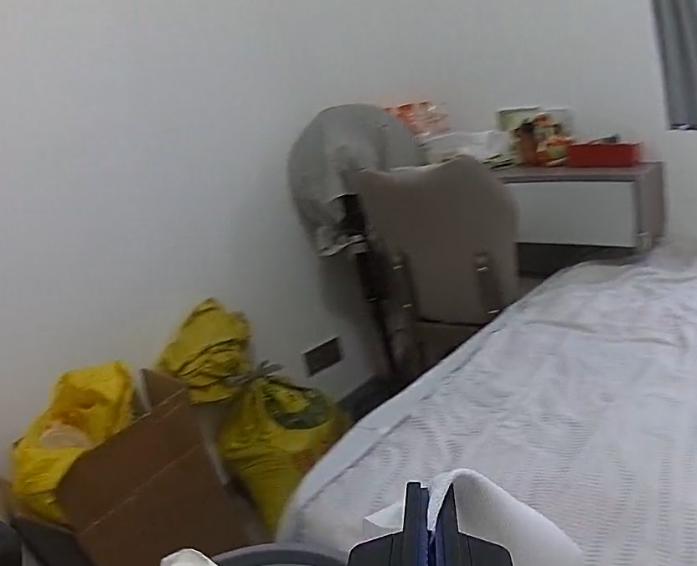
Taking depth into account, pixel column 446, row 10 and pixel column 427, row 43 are 0.16 meters apart.
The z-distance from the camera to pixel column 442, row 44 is 1.87 meters.
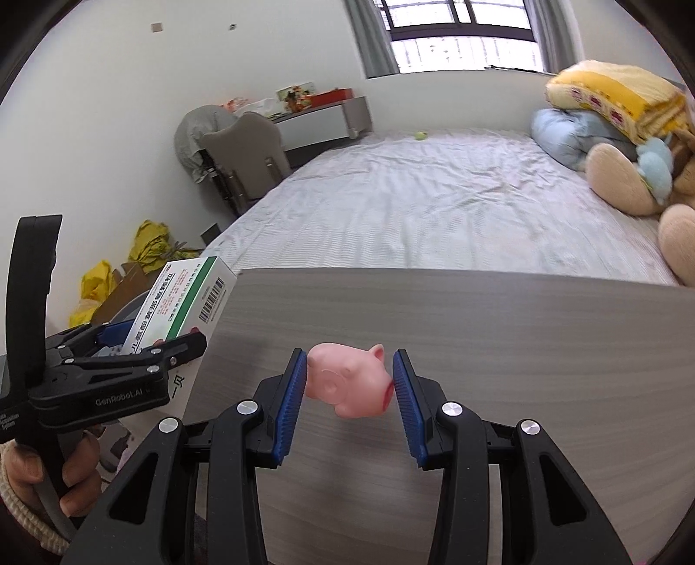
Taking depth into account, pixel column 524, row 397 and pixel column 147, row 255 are 1.53 meters apart.
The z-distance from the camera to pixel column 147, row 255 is 1.09 meters.
